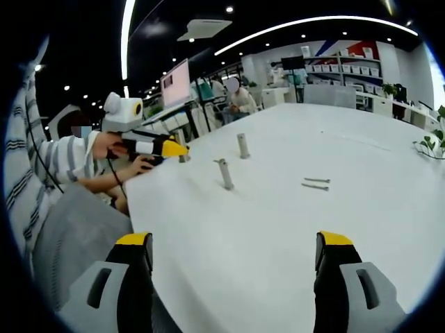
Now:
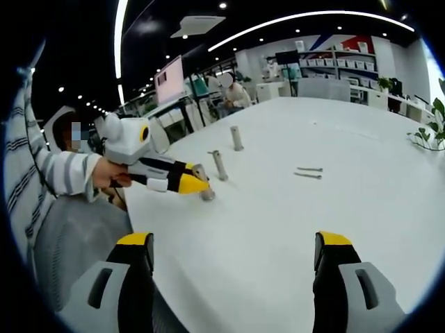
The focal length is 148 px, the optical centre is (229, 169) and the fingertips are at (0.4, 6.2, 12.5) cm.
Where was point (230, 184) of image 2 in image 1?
[235, 193]
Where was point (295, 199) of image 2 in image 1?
[302, 210]
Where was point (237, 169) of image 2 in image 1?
[243, 178]
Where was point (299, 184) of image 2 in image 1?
[305, 194]
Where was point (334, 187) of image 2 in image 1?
[341, 197]
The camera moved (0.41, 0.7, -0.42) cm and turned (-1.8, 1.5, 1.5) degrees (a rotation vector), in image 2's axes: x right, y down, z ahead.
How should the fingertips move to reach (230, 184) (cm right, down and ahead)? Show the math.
In image 1: (235, 193)
Lens distortion: small
Corrected for the turn = (235, 193) rotated by (1.8, -1.5, -1.5) degrees = (232, 188)
Parallax in y = 188 - 184 = 4 px, too small to triangulate
Depth by eye ≈ 28.1 cm
Right of the camera = (x - centre x) · depth / focal length = (230 - 229) · 28.1 / 148 = 0.2 cm
Down from the camera = (y - centre y) · depth / focal length = (184 - 169) · 28.1 / 148 = 2.8 cm
Offset = (right, down, depth) - fingertips = (0.2, 2.8, 28.1) - (0.4, 6.2, 12.5) = (-0.2, -3.4, 15.6) cm
Is that point where the fingertips would close? no
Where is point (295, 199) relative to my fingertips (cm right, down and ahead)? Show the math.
In image 1: (302, 210)
Lens distortion: too large to triangulate
Depth by eye ≈ 21.0 cm
Right of the camera ≈ 10.3 cm
Down from the camera ≈ 4.6 cm
Offset = (right, down, depth) - fingertips = (10.3, 4.6, 21.0) - (0.4, 6.2, 12.5) = (9.9, -1.6, 8.5) cm
Is that point where the fingertips would close? no
